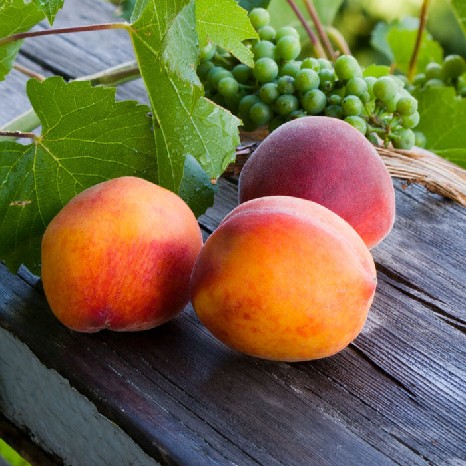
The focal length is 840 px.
Of the green leaf located at (405, 44) and the peach located at (283, 281), the camera is closer to the peach.
The grape leaf located at (443, 122) appears at a camera distance of 18 inches.
